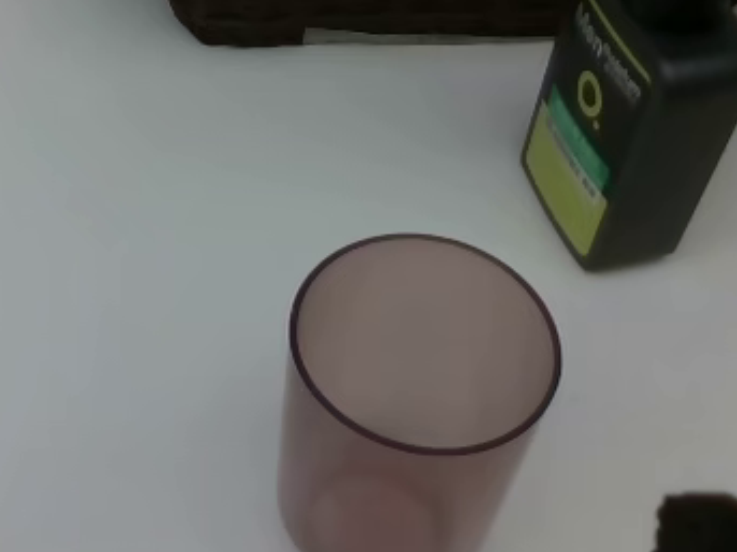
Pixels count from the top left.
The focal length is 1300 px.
[request] If the cup at (424, 349) were moved across to the opposite side of the gripper, which way would it go in the image, right or left?
[reply] left
[request] If the image were flipped so that left becomes right, which side of the cup at (424, 349) would the bottle at (654, 69) be on, right or left?
[reply] left
[request] If the gripper needs to retreat from the bottle at (654, 69), does it go left or right from the camera's viewpoint?
[reply] left
